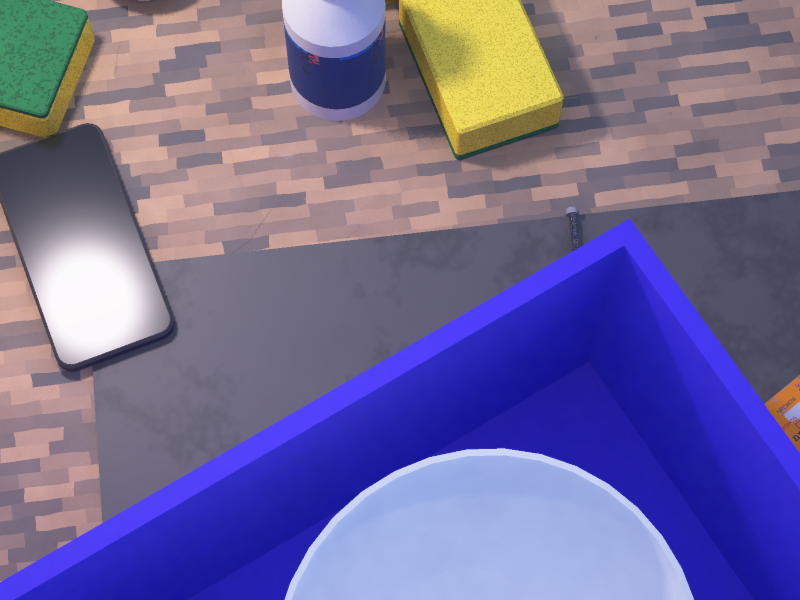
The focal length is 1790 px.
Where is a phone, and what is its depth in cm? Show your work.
Position in the image: (82, 248)
Edges: (23, 267), (138, 225)
Apparent size = sqrt((138 - 23)^2 + (267 - 225)^2) = 122 px
Physical size ≈ 7.0 cm
Distance = focal length * physical size / apparent size = 1790 * 7.0 / 122 = 102.7 cm
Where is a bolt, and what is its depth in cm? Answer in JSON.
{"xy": [573, 226], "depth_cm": 104.7}
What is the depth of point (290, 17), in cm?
100.0
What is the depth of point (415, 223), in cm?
105.6
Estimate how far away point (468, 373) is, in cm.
90.1
